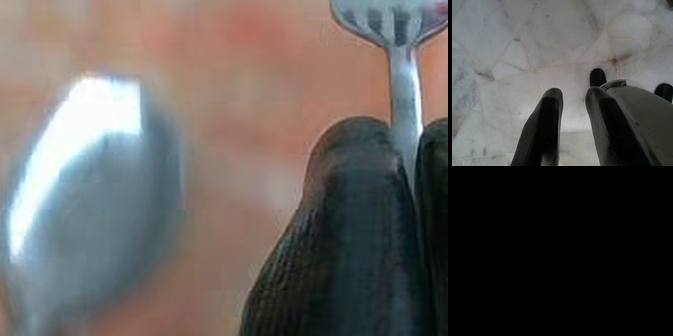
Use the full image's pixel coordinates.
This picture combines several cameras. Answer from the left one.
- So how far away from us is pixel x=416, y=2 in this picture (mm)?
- 117 millimeters
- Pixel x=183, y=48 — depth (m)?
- 0.209 meters
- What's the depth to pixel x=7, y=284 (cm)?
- 14.9 centimeters
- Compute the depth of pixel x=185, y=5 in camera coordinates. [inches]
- 8.9 inches
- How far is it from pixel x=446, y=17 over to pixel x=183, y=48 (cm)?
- 10.7 centimeters
